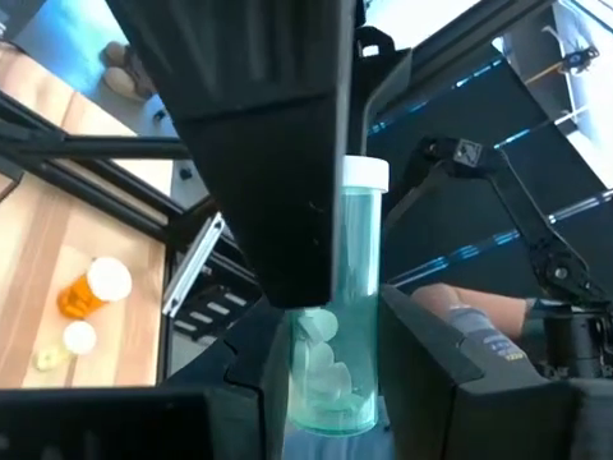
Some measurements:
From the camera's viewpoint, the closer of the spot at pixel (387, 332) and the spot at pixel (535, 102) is the spot at pixel (387, 332).
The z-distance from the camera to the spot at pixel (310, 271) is 7.7 centimetres.
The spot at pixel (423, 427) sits 7.1 centimetres from the camera.
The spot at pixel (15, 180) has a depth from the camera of 43.8 centimetres.
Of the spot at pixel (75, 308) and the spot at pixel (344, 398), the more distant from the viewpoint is the spot at pixel (75, 308).
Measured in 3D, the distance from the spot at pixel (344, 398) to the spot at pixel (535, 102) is 261.2 centimetres.
